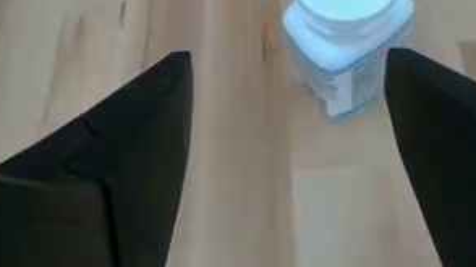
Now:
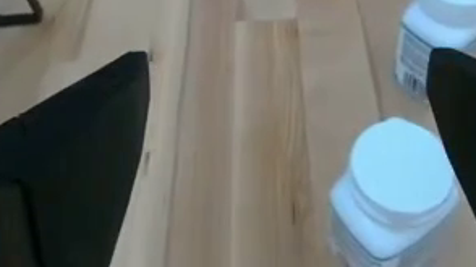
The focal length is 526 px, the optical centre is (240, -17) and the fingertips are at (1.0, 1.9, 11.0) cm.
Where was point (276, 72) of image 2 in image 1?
out of view
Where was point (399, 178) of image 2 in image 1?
out of view
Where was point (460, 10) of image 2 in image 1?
out of view
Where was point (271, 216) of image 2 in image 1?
[242, 56]
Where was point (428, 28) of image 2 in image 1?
out of view
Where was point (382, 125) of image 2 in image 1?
out of view
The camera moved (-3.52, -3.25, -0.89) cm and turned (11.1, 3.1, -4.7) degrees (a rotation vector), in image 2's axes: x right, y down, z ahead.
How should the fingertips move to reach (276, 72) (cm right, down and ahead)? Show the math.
Same point in image 1: out of view, so can't triangulate
Estimated depth ≈ 34.7 cm
Right of the camera = (x − centre x) × depth ÷ focal length = (276 − 240) × 34.7 ÷ 526 = 2.4 cm
Down from the camera = (y − centre y) × depth ÷ focal length = (72 − (-17)) × 34.7 ÷ 526 = 5.9 cm
From the fingertips = (right, down, depth) − fingertips = (2.4, 5.9, 34.7) − (1.0, 1.9, 11.0) = (1.4, 4.0, 23.7) cm
Would the fingertips close on that exact spot? no
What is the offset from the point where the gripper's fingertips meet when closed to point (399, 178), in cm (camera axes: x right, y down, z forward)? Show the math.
Same point in image 1: out of view, so can't triangulate
Estimated depth ≈ 20.1 cm
Right of the camera = (x − centre x) × depth ÷ focal length = (399 − 240) × 20.1 ÷ 526 = 6.1 cm
Down from the camera = (y − centre y) × depth ÷ focal length = (178 − (-17)) × 20.1 ÷ 526 = 7.5 cm
From the fingertips = (right, down, depth) − fingertips = (6.1, 7.5, 20.1) − (1.0, 1.9, 11.0) = (5.1, 5.6, 9.1) cm
Would the fingertips close on that exact spot? no
